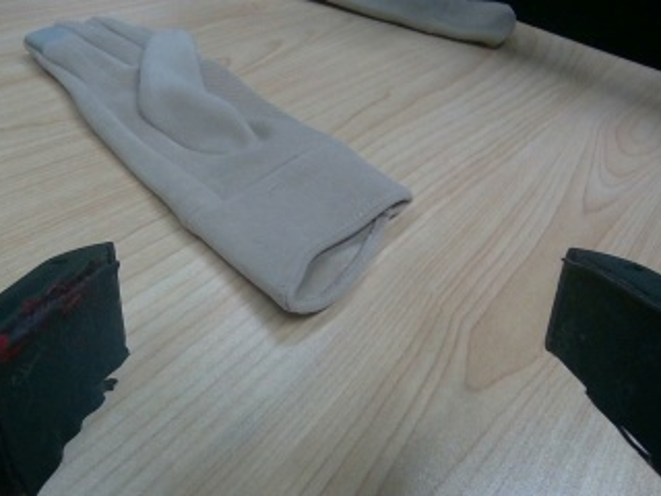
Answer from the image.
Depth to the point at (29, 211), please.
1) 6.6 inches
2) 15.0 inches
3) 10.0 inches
1
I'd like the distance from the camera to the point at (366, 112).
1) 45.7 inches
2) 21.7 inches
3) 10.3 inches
3
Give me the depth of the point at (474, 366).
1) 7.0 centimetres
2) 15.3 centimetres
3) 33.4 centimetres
2
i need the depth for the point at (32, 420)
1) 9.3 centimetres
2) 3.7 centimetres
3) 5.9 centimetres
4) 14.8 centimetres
3
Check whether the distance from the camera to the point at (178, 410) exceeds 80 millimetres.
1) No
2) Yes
2
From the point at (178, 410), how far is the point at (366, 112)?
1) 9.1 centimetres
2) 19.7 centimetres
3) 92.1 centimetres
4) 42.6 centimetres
2
